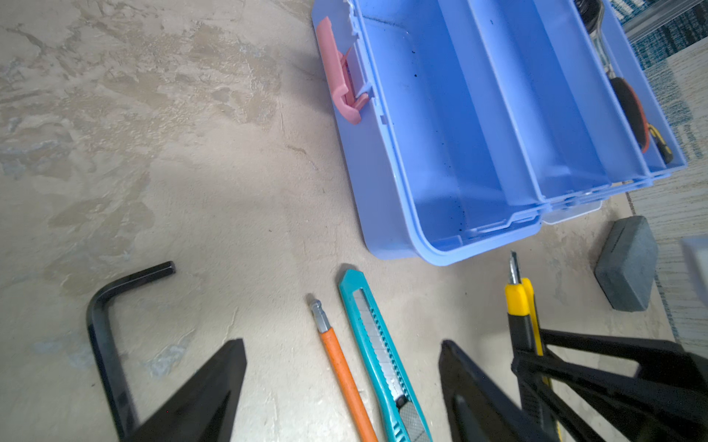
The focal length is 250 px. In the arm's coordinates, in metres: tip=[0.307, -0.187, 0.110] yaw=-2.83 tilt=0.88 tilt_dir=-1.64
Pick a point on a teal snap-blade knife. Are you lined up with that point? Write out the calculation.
Teal snap-blade knife: pixel (404, 419)
Where the gripper would land if lowered straight down: (282, 333)
Error right in the picture ≈ 0.090 m
Error up in the picture ≈ -0.059 m
Picture right, in the arm's axes = (cos(yaw), sin(yaw)) = (cos(-2.83), sin(-2.83)) = (-0.952, -0.307)
Picture up, in the arm's axes = (-sin(yaw), cos(yaw)) = (0.307, -0.952)
Move = error right × picture right + error up × picture up = 0.090 × (-0.952, -0.307) + (-0.059) × (0.307, -0.952) = (-0.104, 0.029) m
Goal = tip + move = (0.307, -0.187) + (-0.104, 0.029) = (0.203, -0.158) m
Distance to move = √((-0.104)² + 0.029²) = 0.108 m
Lined up (within 0.02 m)? 0.108 ≥ 0.02, so no
